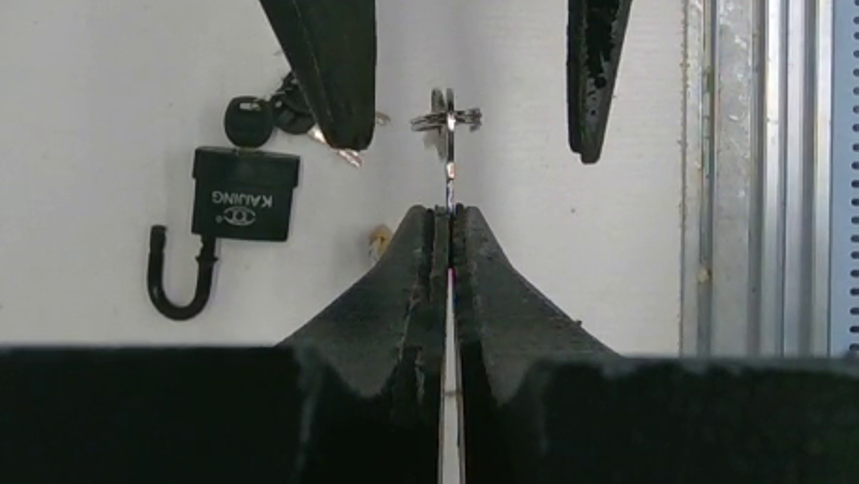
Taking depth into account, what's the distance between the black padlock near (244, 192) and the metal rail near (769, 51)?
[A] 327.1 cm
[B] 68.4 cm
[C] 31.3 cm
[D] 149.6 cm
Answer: C
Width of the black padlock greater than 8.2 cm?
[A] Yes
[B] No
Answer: B
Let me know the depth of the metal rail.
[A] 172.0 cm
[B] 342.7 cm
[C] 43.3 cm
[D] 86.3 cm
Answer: C
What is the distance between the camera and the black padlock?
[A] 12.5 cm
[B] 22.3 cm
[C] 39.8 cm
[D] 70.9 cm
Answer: C
